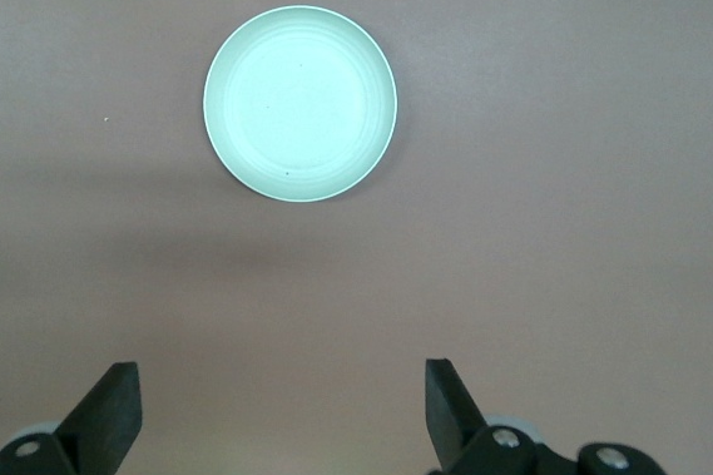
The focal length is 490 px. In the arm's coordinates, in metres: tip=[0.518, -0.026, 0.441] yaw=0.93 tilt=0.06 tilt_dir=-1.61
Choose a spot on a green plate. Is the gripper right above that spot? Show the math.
Green plate: pixel (298, 103)
Going straight down, the gripper lands at: (321, 190)
Error right in the image ≈ -0.026 m
Error up in the image ≈ 0.103 m
Image right, in the arm's axes = (cos(yaw), sin(yaw)) = (cos(0.93), sin(0.93)) = (0.598, 0.802)
Image up, in the arm's axes = (-sin(yaw), cos(yaw)) = (-0.802, 0.598)
Move = error right × image right + error up × image up = -0.026 × (0.598, 0.802) + 0.103 × (-0.802, 0.598) = (-0.098, 0.041) m
Target = tip + move = (0.518, -0.026) + (-0.098, 0.041) = (0.420, 0.015) m
Length of the move = √((-0.098)² + 0.041²) = 0.106 m
Lined up (within 0.02 m)? 0.106 ≥ 0.02, so no
